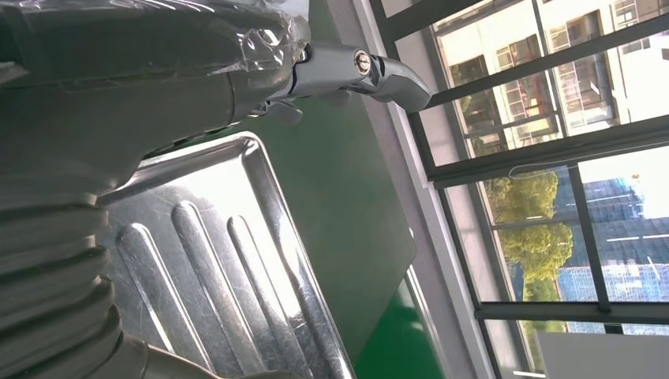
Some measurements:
Operator: What distance separates the surface at (144,200) from the camera? Report lengths in m.
Robot: 0.252 m.
Operator: Are the camera and the surface at (126,242) separated by more than 0.1 m? Write 1 for yes and 0 for no.
Robot: 1
Operator: what is distance of the surface at (197,351) to the camera
Report lengths in m.
Robot: 0.268 m.
